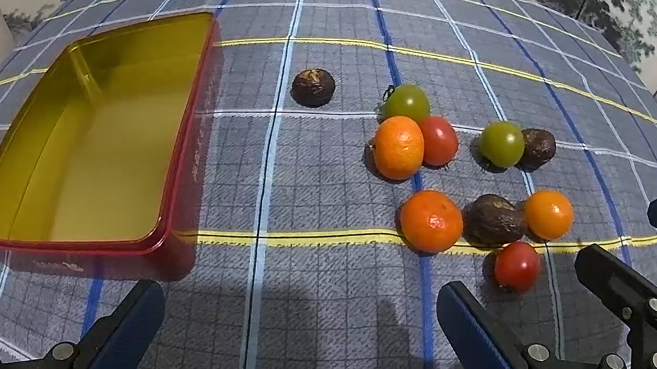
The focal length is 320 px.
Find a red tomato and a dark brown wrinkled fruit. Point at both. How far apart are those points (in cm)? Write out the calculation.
Red tomato: at (518, 262), depth ≈ 15.2 cm
Dark brown wrinkled fruit: at (314, 87), depth ≈ 24.4 cm
Gap in the image plane ≈ 16.8 cm
Depth gap = 24.4 - 15.2 = 9.2 cm
Straight-line distance = √(gap in the image plane² + depth gap²) = √(16.8² + 9.2²) = 19.2 cm
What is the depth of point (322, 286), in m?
0.174
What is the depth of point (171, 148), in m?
0.235
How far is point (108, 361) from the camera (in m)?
0.062
